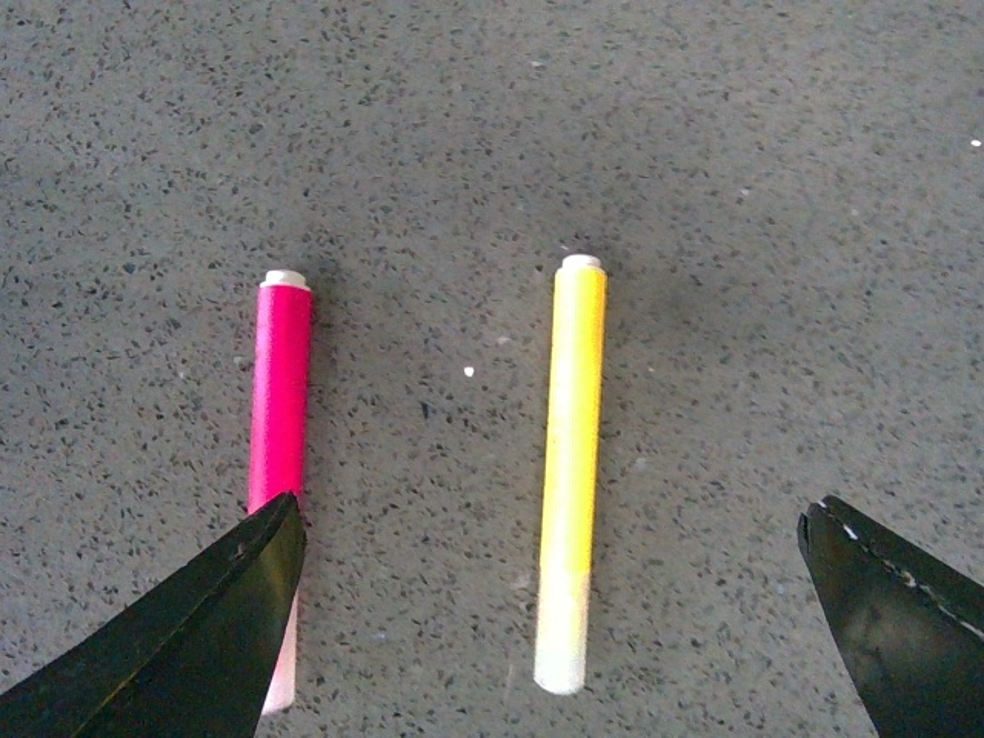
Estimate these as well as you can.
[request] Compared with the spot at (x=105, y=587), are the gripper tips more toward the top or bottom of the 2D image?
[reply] The gripper tips are closer to the top edge than the spot at (x=105, y=587).
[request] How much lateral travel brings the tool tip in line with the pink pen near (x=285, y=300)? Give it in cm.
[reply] Best guess: 7 centimetres left.
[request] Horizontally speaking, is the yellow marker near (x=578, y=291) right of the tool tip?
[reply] yep
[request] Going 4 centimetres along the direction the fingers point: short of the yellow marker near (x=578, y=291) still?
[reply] yep
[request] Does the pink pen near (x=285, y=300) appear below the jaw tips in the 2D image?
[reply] Nope.
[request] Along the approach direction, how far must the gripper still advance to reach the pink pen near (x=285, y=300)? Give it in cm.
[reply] 10 centimetres along the approach axis.
